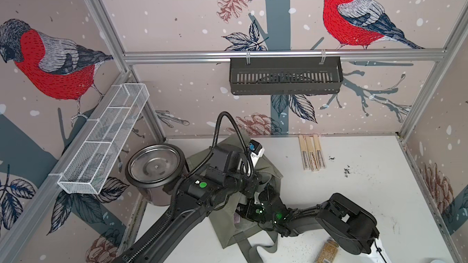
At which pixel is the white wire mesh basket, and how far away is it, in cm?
(113, 124), 84.5 cm
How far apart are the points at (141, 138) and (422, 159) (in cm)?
125.4
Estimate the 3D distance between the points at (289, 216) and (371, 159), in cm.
55.8
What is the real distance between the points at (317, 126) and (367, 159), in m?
0.277
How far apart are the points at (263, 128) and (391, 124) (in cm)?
61.7
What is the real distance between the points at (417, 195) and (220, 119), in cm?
87.1
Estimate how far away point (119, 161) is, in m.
0.963
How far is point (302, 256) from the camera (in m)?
0.870
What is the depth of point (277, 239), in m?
0.887
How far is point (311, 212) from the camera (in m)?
0.679
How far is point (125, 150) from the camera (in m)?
1.007
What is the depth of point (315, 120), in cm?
122.4
